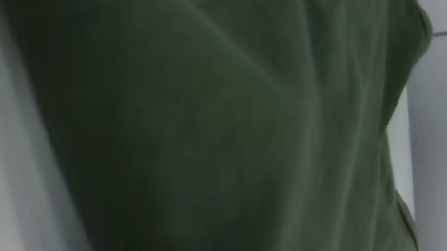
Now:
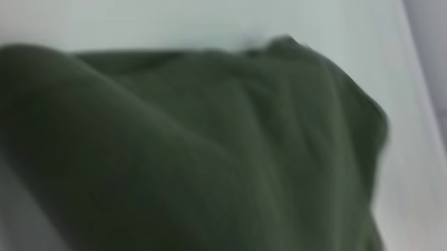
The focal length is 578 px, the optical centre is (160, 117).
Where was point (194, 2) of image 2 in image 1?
out of view
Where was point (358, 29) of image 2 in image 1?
out of view
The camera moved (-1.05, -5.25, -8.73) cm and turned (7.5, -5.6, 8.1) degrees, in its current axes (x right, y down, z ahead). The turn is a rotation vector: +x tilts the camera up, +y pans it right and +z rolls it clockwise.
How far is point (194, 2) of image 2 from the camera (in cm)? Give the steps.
In image 1: out of view, so can't triangulate
Depth by eye ≈ 33.7 cm
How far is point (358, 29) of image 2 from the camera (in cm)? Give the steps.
In image 1: out of view, so can't triangulate
Depth by eye ≈ 61.6 cm
